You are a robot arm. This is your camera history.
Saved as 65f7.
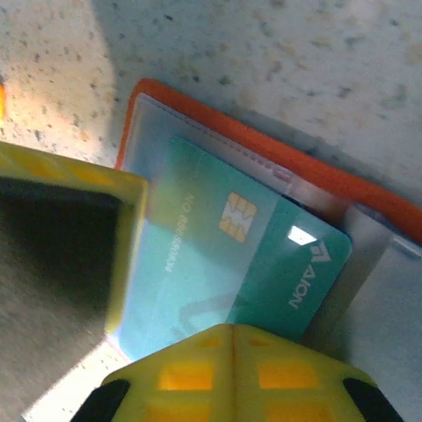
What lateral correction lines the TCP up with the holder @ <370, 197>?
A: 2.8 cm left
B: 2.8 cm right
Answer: B
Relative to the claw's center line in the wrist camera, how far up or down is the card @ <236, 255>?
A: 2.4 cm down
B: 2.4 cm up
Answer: B
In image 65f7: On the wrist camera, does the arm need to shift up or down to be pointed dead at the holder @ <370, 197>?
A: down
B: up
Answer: B
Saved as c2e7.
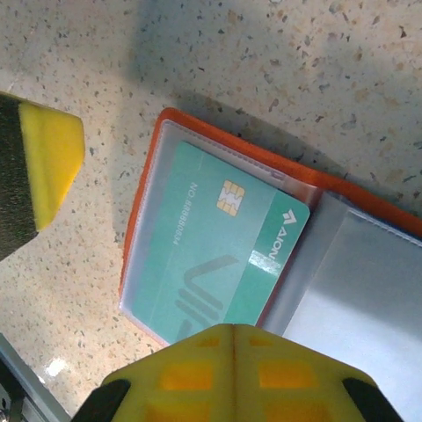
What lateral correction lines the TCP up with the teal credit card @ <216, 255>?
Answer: 0.6 cm left
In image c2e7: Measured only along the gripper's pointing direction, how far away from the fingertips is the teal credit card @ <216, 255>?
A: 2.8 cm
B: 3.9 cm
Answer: B
